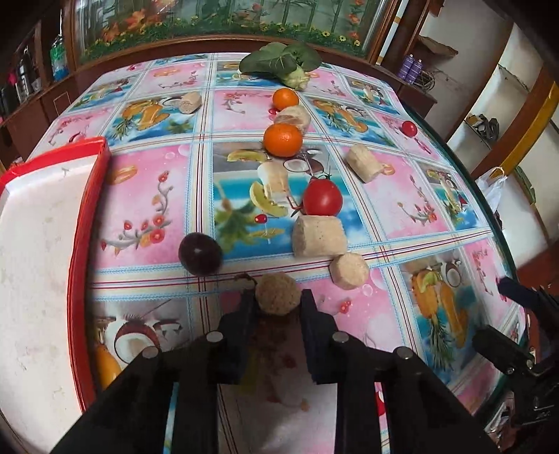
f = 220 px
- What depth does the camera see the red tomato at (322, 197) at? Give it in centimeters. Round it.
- ~15 centimeters.
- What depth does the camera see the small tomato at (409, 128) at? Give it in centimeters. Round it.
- ~30 centimeters.
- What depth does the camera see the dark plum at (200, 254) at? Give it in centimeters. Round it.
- ~11 centimeters.
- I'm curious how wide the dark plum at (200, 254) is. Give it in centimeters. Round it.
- ~3 centimeters.
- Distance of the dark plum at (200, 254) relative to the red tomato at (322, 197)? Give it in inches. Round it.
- ~4 inches.
